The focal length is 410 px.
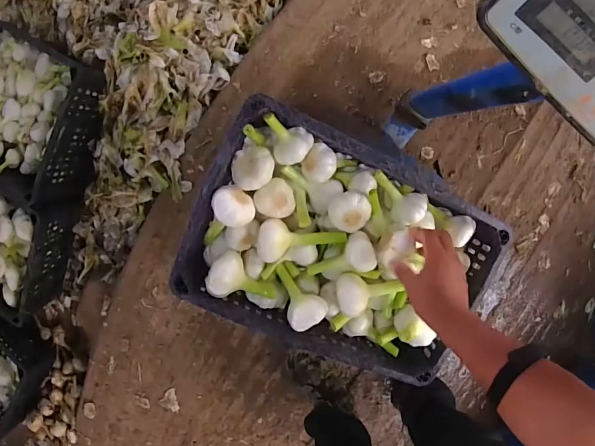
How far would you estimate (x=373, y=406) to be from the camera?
3.251 ft

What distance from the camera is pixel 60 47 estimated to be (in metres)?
0.894

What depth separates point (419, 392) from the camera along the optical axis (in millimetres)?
899

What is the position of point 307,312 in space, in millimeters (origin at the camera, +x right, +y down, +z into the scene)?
(12, 129, 590)

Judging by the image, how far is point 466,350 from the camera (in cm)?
40.6

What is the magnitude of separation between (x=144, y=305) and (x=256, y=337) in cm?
27.7

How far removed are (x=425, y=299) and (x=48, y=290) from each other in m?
0.992

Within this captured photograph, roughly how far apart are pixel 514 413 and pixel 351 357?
0.290m

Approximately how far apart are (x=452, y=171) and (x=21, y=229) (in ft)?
3.289

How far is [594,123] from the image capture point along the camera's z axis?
0.266 metres

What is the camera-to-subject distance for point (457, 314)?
1.431ft

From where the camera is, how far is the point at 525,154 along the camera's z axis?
0.890 metres

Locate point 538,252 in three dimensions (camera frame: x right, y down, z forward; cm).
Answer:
(62.8, 7.8, 94.6)

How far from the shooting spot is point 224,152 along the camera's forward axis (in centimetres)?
53.6

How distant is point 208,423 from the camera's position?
0.983 m

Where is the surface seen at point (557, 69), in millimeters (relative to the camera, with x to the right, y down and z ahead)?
(191, -122, 252)
